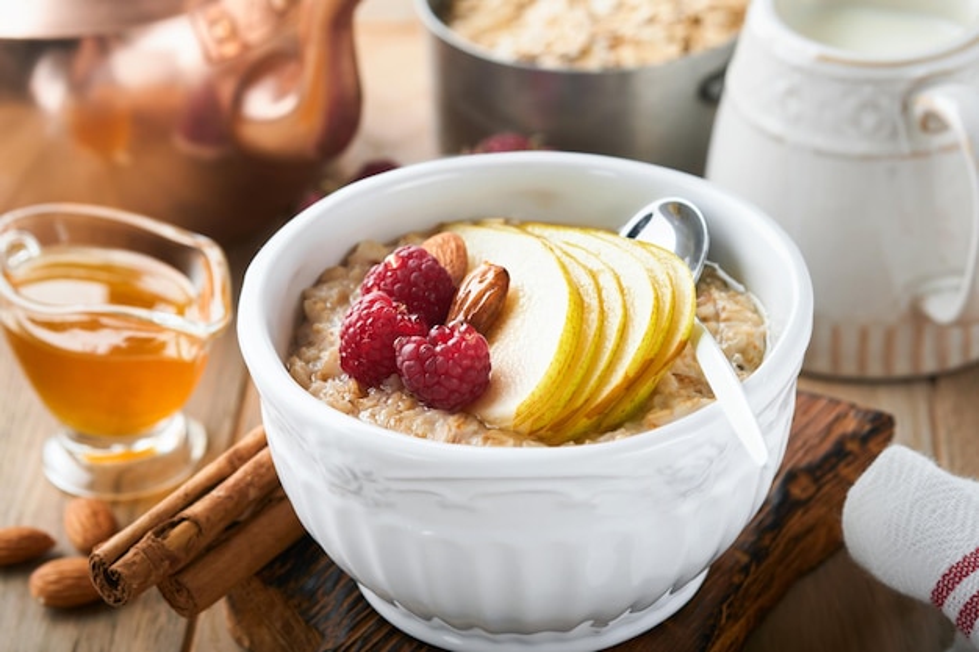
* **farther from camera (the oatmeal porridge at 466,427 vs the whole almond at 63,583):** The whole almond.
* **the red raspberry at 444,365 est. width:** 2.1 cm.
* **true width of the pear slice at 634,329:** 4.5 cm.
